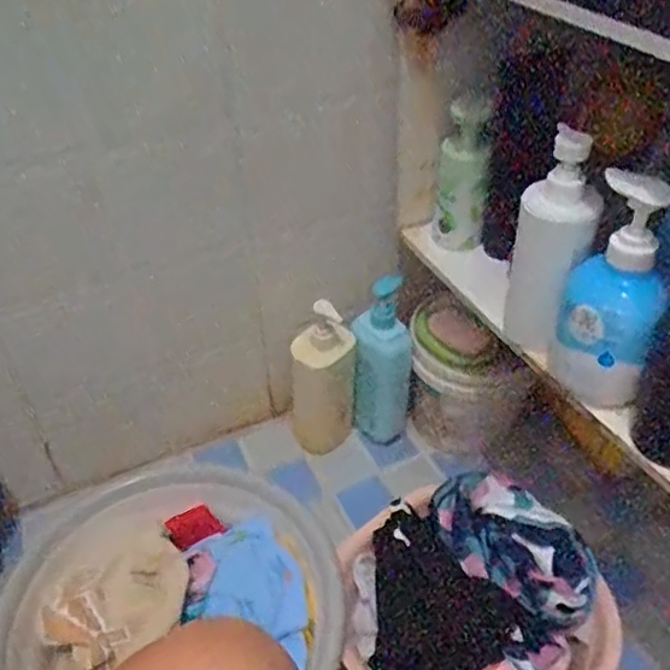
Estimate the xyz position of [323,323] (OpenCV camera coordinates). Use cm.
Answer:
(-1.5, -1.5, 89.3)

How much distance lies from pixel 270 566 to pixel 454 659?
22.3cm

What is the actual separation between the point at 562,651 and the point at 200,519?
41.8 centimetres

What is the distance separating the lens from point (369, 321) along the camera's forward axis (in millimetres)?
909

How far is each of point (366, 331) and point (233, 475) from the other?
0.255 metres

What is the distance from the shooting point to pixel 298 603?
0.748 metres

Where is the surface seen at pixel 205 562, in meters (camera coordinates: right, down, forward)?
(-0.147, 0.258, 0.772)

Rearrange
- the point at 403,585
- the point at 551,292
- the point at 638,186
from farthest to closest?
the point at 403,585 > the point at 551,292 > the point at 638,186

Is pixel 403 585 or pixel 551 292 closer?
pixel 551 292

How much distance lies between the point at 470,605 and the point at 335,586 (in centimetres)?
15.3

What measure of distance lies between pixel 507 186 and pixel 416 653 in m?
0.504

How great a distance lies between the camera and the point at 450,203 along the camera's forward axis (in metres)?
0.793

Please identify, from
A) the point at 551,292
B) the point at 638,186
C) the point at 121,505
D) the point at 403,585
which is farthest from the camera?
the point at 121,505

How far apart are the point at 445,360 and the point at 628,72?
46.2cm

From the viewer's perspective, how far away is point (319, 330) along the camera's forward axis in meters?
0.902

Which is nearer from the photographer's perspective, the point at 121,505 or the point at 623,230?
the point at 623,230

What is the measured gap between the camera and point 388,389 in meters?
0.969

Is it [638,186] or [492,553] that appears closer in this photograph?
[638,186]

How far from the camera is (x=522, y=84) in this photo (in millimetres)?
712

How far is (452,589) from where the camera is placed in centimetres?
69.3

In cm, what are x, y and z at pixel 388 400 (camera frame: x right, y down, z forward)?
(7.7, 9.4, 97.8)

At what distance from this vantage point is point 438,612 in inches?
27.10

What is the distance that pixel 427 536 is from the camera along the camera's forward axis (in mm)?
734
